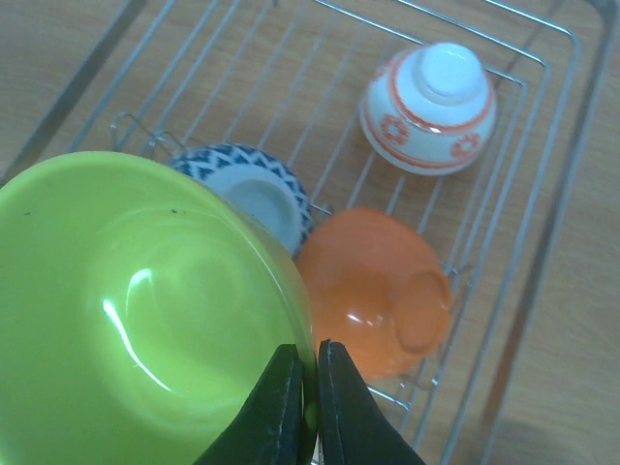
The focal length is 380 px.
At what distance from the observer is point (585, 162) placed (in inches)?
13.98

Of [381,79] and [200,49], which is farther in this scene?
[200,49]

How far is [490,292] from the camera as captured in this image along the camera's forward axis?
0.322 m

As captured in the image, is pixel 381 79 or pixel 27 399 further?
pixel 381 79

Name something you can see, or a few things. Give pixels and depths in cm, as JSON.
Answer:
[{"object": "lime green bowl", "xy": [146, 310], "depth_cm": 14.0}, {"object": "orange bowl", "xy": [373, 291], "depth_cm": 21.1}]

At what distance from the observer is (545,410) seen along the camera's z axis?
0.299m

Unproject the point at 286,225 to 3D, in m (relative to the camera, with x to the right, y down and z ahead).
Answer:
(-0.012, -0.003, 0.217)

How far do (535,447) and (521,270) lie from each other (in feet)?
0.452

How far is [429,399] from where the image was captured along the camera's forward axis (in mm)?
297

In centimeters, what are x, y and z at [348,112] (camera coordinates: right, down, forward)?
(3.9, -11.1, 36.1)

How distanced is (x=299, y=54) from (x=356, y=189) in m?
0.152

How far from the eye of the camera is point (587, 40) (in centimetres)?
38.9

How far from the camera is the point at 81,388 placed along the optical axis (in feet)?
0.438

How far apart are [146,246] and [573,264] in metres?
0.350

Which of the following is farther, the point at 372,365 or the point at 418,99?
the point at 418,99

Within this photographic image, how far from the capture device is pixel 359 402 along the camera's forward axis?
0.210 feet

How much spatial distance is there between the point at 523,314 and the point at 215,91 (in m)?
0.339

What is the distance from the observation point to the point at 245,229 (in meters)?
0.084
